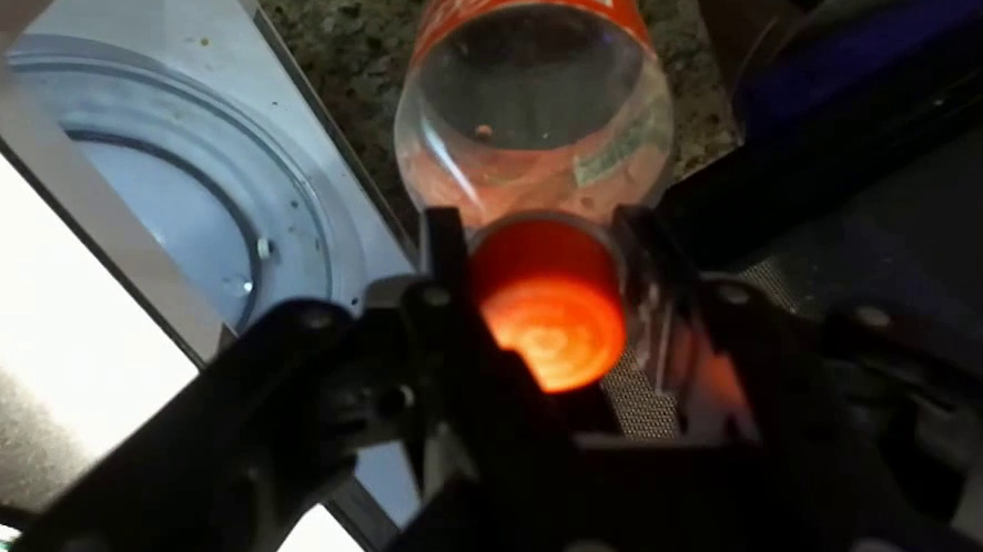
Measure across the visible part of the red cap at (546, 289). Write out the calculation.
Physical span ~ 3.4 cm
Opposite edges: (529, 218), (571, 388)
Span in pixels = sqrt((571 - 529)**2 + (388 - 218)**2) = 175 px
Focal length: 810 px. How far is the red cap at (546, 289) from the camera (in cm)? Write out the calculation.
Depth = focal length * physical span / span in pixels = 810 * 3.4 / 175 = 15.7 cm
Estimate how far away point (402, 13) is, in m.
0.46
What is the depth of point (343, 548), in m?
0.23
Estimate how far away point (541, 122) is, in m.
0.19
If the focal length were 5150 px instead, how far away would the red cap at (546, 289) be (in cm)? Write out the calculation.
Depth = focal length * physical span / span in pixels = 5150 * 3.4 / 175 = 100.1 cm
